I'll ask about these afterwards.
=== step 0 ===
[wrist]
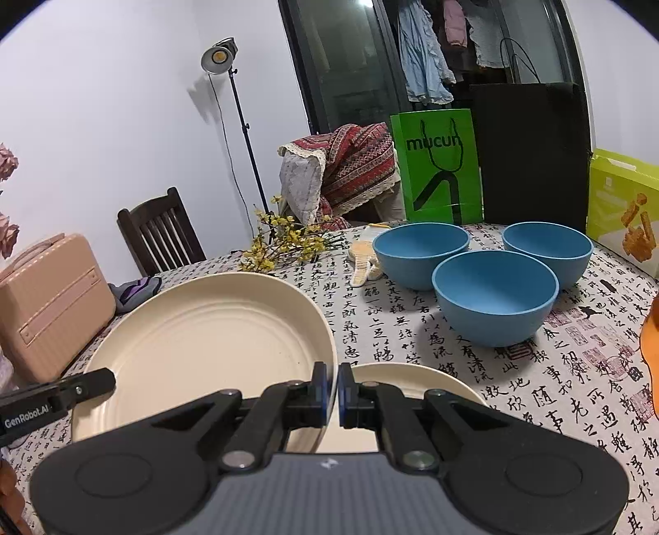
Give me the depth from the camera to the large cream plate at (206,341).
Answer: 20.4 cm.
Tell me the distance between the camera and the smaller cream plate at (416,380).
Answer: 25.7 cm.
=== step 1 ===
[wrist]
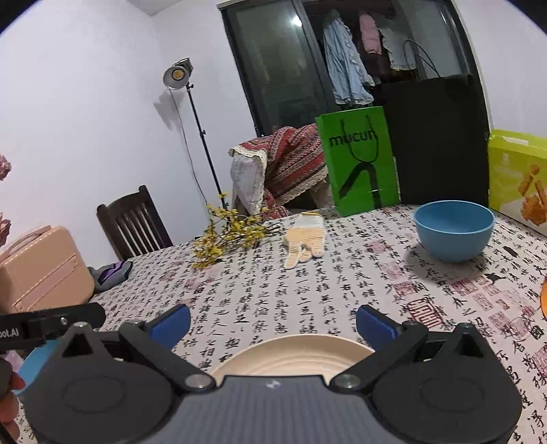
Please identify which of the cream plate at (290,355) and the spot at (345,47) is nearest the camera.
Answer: The cream plate at (290,355).
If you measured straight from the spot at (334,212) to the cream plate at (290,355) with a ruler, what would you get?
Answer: 52.5 cm.
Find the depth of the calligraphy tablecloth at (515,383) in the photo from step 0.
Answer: 26.4 cm.
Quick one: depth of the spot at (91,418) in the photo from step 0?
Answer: 14.7 cm.
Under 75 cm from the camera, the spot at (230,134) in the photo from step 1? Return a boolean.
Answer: False
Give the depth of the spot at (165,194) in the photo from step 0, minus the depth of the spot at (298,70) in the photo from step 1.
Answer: -57.3 cm.
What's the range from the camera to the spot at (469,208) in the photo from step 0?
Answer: 64.7 cm.
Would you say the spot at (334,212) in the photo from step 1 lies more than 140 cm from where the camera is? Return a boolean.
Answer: False
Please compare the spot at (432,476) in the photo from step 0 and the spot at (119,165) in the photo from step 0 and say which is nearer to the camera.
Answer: The spot at (432,476) in the photo from step 0.
